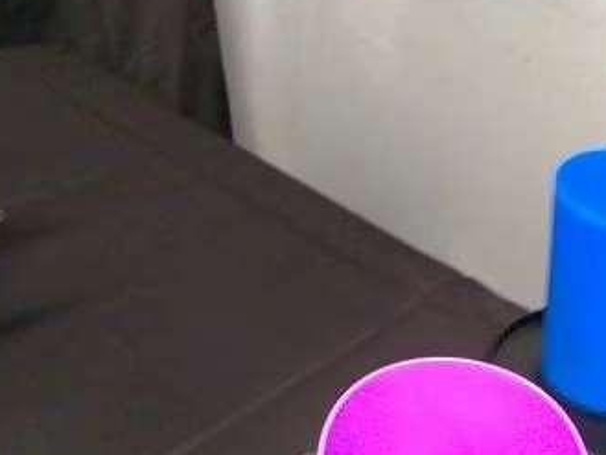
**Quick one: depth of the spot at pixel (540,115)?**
~73.4 cm

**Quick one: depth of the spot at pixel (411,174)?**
~91.6 cm

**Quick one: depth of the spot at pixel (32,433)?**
~37.3 cm

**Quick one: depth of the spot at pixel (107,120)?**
~69.0 cm

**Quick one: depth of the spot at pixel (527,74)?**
~72.9 cm

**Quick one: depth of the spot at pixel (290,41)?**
~100.3 cm

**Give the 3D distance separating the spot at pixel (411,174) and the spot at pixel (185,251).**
~46.9 cm

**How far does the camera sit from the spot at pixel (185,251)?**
~50.9 cm

